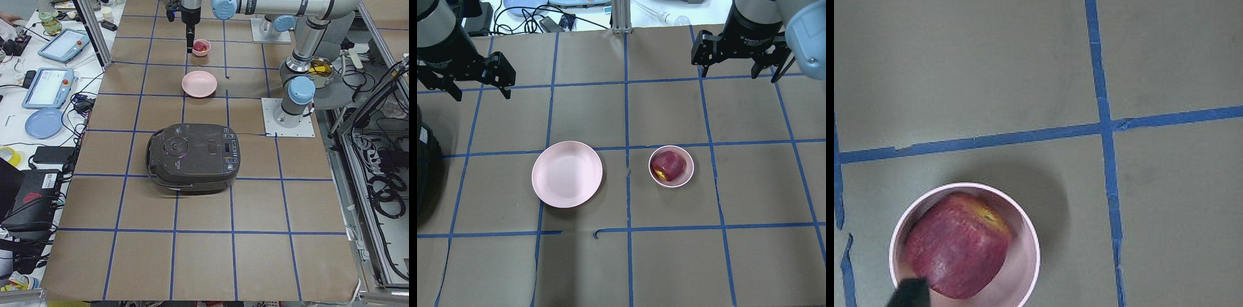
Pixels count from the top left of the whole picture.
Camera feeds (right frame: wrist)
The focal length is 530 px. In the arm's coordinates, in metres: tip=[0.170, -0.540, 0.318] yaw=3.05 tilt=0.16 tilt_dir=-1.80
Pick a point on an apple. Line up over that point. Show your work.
Apple: at (957, 246)
Going straight down, the gripper lands at: (1059, 177)
Offset right in the image ~ -0.081 m
Offset up in the image ~ -0.044 m
Image right, in the arm's axes = (cos(yaw), sin(yaw)) = (cos(3.05), sin(3.05)) = (-0.996, 0.091)
Image up, in the arm's axes = (-sin(yaw), cos(yaw)) = (-0.091, -0.996)
Move = offset right * image right + offset up * image up = -0.081 * (-0.996, 0.091) + (-0.044) * (-0.091, -0.996) = (0.085, 0.036) m
New position = tip + move = (0.170, -0.540) + (0.085, 0.036) = (0.255, -0.504) m
Length of the move = sqrt(0.085**2 + 0.036**2) = 0.092 m
Lined up already (within 0.02 m)? 0.092 >= 0.02, so no
